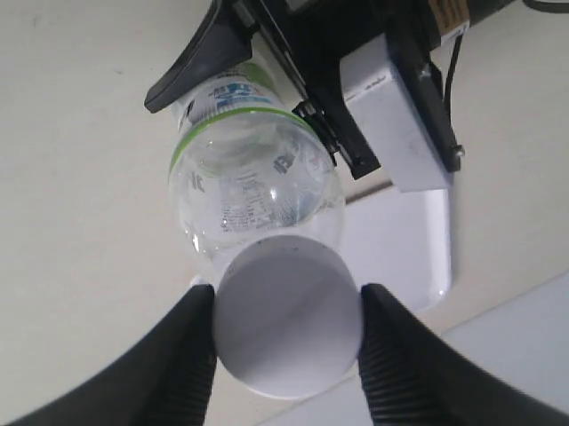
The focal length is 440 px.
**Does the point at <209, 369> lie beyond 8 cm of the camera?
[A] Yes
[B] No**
[A] Yes

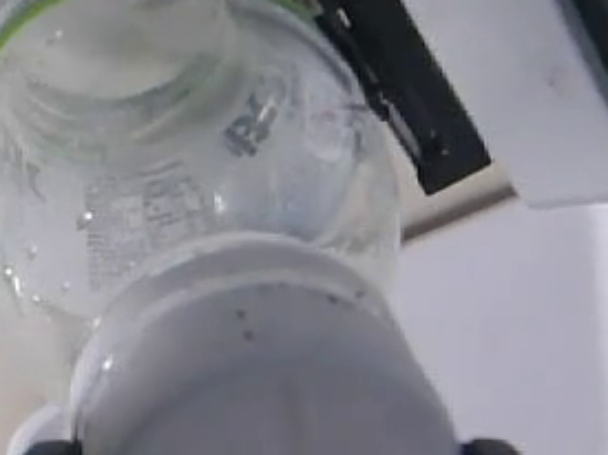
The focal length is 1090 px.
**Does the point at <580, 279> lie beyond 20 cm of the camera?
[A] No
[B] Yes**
[B] Yes

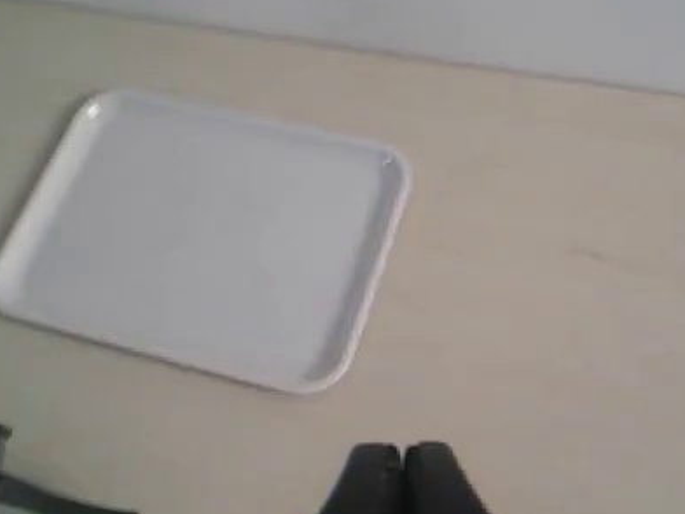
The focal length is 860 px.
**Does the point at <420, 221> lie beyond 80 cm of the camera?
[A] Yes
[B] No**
[B] No

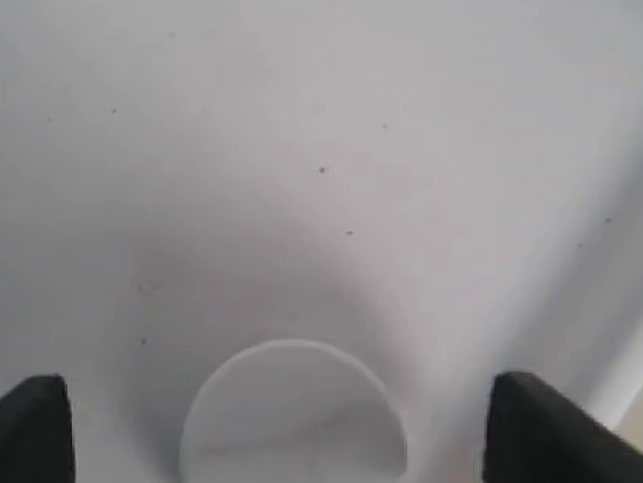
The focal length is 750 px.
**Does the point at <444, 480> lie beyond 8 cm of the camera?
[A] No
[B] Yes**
[B] Yes

